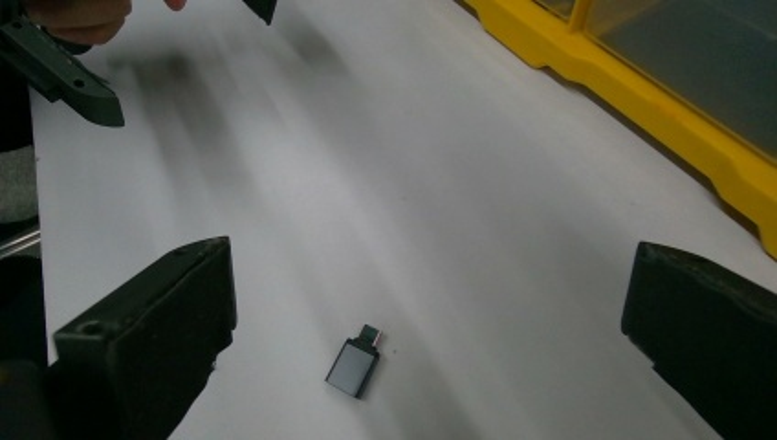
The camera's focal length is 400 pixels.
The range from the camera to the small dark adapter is 6.0 inches.
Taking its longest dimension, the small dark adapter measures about 1.0 inches.
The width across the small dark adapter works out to 0.6 inches.
